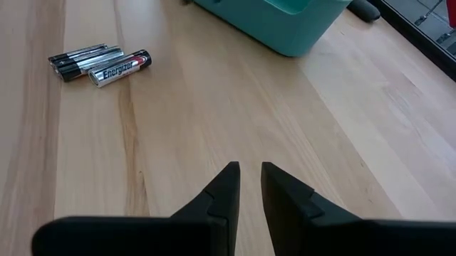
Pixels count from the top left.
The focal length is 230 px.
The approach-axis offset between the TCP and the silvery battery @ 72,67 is 8 centimetres.
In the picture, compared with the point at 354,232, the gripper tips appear higher.
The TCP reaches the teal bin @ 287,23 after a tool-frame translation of 5 centimetres to the right, 7 centimetres up and 17 centimetres forward.
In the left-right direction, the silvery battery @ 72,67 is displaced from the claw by 13 centimetres to the left.
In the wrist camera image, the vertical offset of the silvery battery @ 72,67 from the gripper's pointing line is 4 centimetres up.
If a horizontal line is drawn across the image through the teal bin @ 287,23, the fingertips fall below it.
